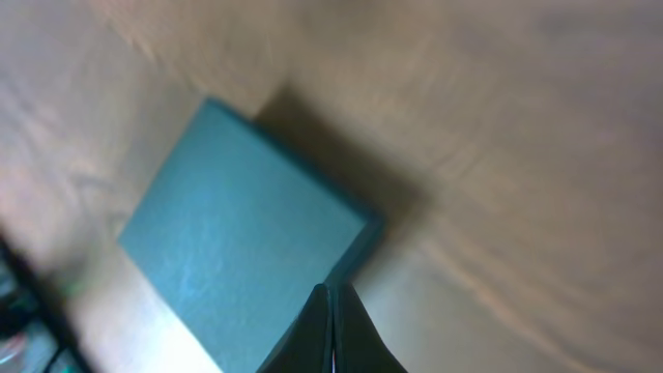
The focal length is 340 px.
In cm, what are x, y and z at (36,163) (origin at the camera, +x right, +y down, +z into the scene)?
(-47.5, -3.5, 54.2)

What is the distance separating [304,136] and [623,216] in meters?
0.297

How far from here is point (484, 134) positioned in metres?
0.312

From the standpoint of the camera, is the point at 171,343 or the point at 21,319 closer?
the point at 171,343

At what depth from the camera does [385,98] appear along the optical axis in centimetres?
34.9

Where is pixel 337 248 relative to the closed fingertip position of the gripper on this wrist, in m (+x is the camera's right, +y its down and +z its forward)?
(0.007, 0.014, 0.165)

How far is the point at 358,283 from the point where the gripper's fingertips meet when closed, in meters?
0.253

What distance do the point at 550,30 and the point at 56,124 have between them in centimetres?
68.0

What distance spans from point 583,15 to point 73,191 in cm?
66.6

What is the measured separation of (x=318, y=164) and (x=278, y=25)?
0.181 metres

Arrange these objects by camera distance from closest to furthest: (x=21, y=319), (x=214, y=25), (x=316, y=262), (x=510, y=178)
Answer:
(x=316, y=262)
(x=510, y=178)
(x=214, y=25)
(x=21, y=319)

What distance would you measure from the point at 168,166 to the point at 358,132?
0.641 feet

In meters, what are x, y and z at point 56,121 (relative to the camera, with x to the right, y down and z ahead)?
(-0.437, -0.101, 0.535)

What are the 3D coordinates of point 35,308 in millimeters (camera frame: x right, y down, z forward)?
(-430, 182, 489)

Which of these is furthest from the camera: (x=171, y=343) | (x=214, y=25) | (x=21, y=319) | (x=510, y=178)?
(x=21, y=319)

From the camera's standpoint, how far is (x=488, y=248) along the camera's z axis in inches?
11.84

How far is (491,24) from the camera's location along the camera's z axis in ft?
1.050

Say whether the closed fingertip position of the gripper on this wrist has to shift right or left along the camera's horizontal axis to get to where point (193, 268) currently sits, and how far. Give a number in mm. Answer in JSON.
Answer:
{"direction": "left", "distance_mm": 123}

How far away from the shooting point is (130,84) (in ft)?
1.588

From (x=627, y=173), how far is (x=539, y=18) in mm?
156

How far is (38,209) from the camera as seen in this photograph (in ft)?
1.730

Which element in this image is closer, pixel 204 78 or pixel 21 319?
pixel 204 78

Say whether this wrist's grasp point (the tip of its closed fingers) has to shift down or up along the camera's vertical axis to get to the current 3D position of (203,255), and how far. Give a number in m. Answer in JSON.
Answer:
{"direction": "down", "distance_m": 0.029}

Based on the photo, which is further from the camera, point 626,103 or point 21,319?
point 21,319

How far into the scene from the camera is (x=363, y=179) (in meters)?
0.348

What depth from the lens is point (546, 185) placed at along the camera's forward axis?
11.42 inches

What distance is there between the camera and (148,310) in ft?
1.401
